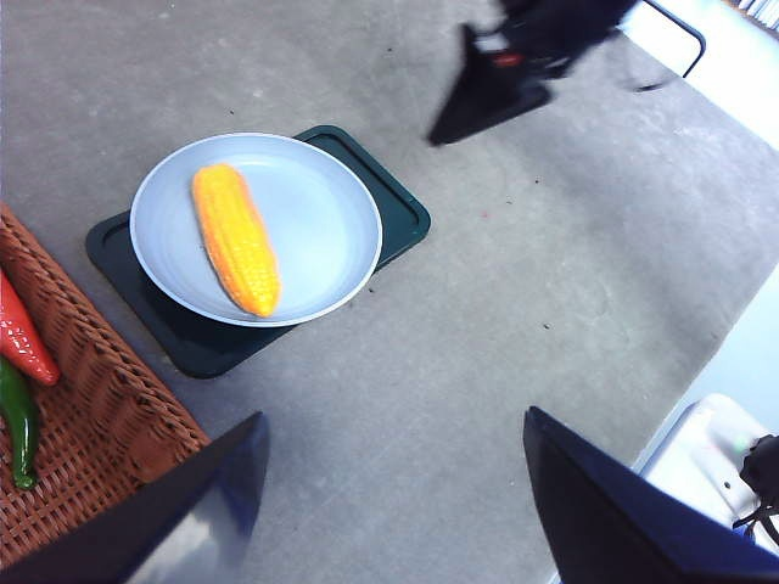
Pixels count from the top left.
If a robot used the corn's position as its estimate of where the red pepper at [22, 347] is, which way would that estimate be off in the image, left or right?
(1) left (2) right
(2) right

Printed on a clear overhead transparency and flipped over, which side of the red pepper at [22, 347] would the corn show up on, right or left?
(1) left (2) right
(1) left

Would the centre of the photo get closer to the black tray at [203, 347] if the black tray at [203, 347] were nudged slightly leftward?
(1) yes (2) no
(2) no

